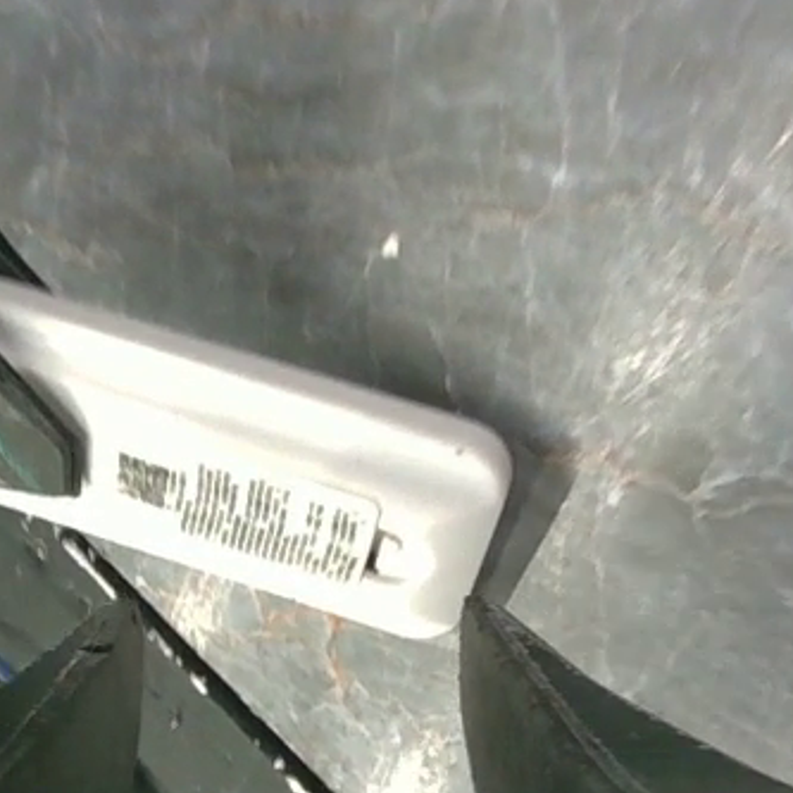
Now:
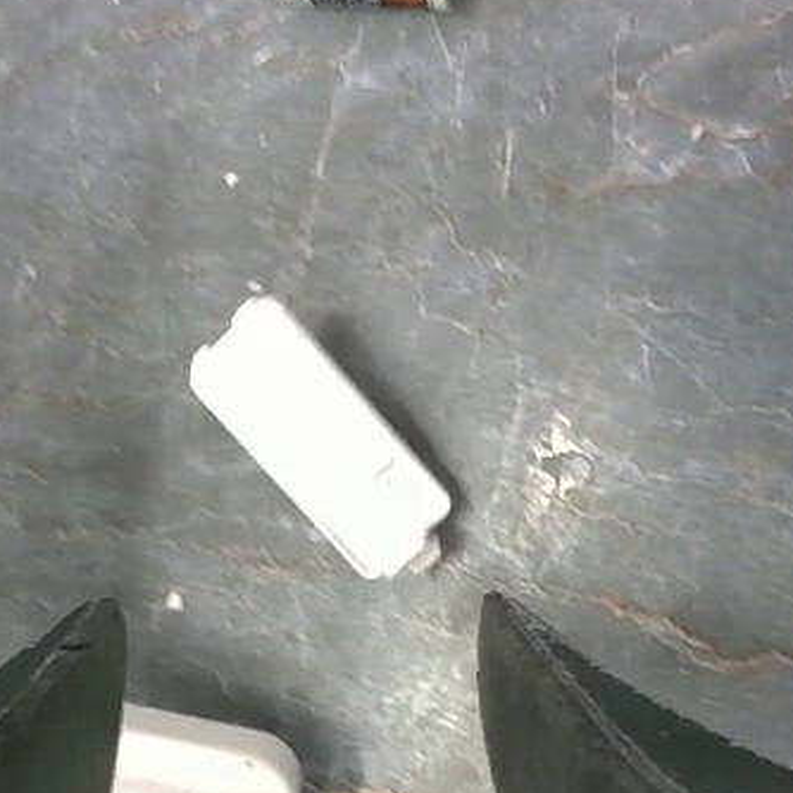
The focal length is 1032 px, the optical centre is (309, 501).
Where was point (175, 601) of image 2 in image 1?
[392, 247]
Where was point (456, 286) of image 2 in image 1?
out of view
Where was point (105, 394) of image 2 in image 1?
[330, 9]
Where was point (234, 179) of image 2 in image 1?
out of view
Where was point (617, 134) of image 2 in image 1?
out of view
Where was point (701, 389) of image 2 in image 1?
out of view
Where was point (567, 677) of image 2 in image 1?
on the gripper
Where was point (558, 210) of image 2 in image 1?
out of view
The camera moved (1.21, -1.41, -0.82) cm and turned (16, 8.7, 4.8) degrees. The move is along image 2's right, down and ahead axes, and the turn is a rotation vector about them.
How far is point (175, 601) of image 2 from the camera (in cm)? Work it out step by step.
In image 1: (392, 247)
Lens distortion: small
With the camera's turn undone = (392, 247) rotated by (-16, -8.7, -4.8) degrees = (225, 541)
Shift in y = 541 - 601 = -60 px
Pixels from centre = 541 - 501 = 40 px
Depth = (focal length × move down - pixels from centre × move ahead) / shift = (1032 × (-1.41) - 40 × (-0.82)) / (-60) = (-1455.12 - (-32.8)) / (-60) = -1422.32 / (-60) = 23.7 cm
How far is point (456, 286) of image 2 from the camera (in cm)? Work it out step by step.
In image 1: out of view, so can't triangulate
Depth ≈ 20.3 cm
